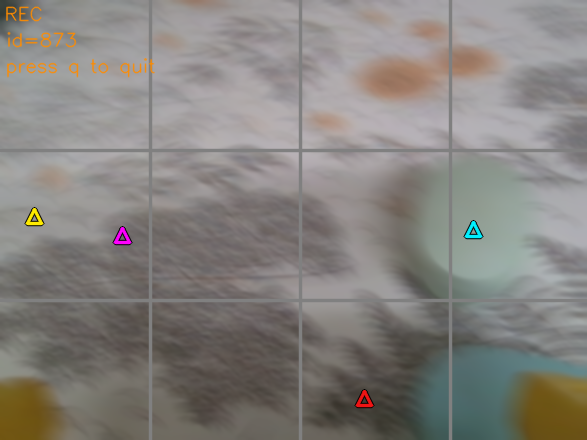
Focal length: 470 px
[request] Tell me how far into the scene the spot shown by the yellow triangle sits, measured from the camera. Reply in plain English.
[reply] Estimated at 221 mm.
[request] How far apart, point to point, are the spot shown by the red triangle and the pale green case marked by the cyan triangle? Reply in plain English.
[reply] About 69 mm apart.
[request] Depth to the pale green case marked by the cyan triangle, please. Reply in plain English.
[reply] That's 165 mm.
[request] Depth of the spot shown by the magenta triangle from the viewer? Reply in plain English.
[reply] 208 mm from the camera.
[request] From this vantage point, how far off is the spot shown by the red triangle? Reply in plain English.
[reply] I'd say 155 mm.
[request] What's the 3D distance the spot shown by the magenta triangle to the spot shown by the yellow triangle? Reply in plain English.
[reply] Looks like 51 mm.
